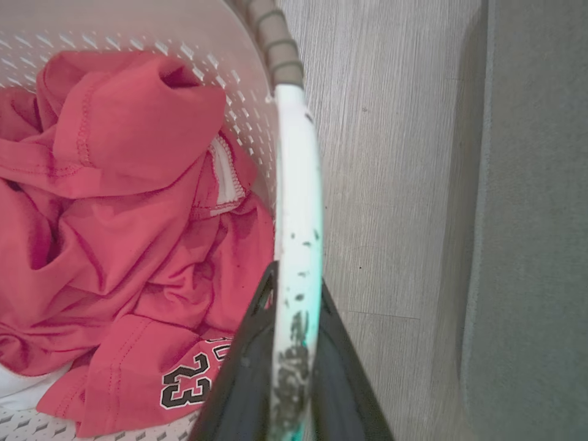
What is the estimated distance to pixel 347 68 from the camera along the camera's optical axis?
36.6 cm

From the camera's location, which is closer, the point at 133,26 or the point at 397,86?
the point at 133,26

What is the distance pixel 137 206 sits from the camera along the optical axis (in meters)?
0.18

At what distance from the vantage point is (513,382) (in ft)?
0.59

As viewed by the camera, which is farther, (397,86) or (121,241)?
(397,86)

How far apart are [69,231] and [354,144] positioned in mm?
295

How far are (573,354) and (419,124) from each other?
11.23 inches

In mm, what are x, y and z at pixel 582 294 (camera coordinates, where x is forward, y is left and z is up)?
(148, -143, -37)

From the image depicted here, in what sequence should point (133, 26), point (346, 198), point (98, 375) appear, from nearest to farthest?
point (133, 26), point (98, 375), point (346, 198)

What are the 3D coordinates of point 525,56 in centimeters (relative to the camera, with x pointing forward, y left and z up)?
(19.2, -14.9, 10.6)

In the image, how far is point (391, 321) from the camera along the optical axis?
36.2 cm

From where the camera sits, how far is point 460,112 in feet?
1.20

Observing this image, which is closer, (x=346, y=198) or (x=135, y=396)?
(x=135, y=396)

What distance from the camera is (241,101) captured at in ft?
0.53

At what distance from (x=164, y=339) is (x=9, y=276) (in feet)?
0.30

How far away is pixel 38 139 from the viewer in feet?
0.55

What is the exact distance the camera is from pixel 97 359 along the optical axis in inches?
6.59

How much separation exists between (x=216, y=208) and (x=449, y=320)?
31.7cm

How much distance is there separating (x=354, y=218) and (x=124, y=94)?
0.896 feet

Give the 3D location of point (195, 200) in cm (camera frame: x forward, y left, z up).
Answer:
(18.9, 6.2, 1.3)

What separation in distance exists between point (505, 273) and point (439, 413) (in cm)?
26.6

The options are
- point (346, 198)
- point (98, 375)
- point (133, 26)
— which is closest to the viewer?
point (133, 26)

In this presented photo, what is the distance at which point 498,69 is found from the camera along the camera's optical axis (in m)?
0.22
